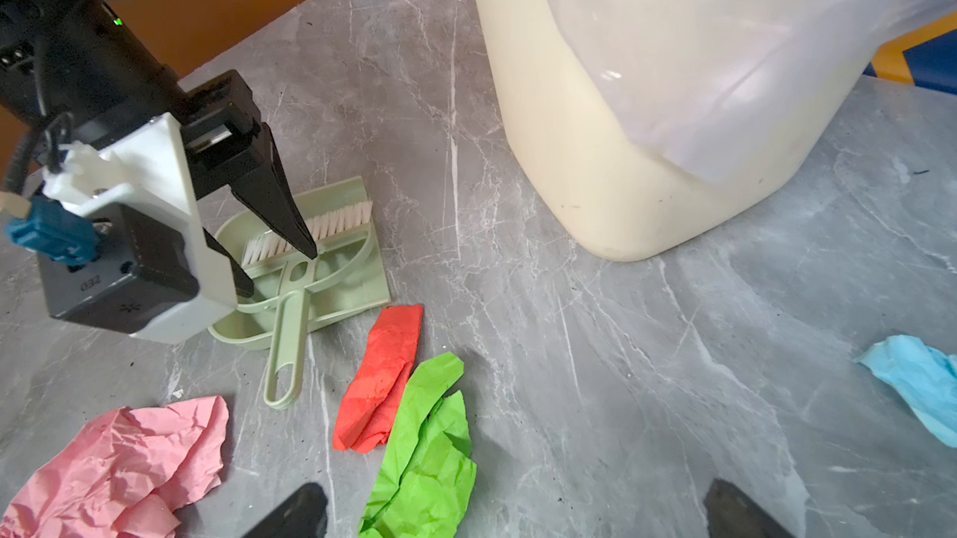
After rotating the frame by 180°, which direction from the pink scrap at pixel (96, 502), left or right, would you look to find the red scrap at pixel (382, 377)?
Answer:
left
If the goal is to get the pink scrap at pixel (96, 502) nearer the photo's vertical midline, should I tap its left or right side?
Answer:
left
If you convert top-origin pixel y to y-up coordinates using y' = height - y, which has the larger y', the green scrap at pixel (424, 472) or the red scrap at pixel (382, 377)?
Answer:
the red scrap
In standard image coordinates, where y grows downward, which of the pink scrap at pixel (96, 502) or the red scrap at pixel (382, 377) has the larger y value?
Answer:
the pink scrap
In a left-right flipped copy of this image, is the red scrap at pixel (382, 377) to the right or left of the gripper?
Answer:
right
